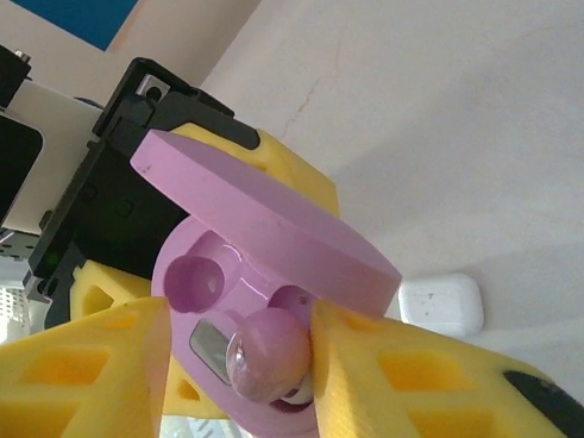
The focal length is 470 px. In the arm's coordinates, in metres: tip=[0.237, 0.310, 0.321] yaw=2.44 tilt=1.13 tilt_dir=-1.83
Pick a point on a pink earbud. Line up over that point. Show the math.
Pink earbud: pixel (269, 352)
Going straight down, the gripper lands at: (241, 320)
Error right in the image: about 0.010 m
Error up in the image: about -0.007 m
Image right, in the arm's axes = (cos(yaw), sin(yaw)) = (cos(2.44), sin(2.44)) = (-0.764, 0.645)
Image up, in the arm's axes = (-sin(yaw), cos(yaw)) = (-0.645, -0.764)
Move = error right * image right + error up * image up = 0.010 * (-0.764, 0.645) + (-0.007) * (-0.645, -0.764) = (-0.003, 0.012) m
Target = tip + move = (0.237, 0.310) + (-0.003, 0.012) = (0.234, 0.322) m
Length of the move = sqrt((-0.003)^2 + 0.012^2) = 0.012 m
Already lined up (within 0.02 m)? 0.012 < 0.02, so yes
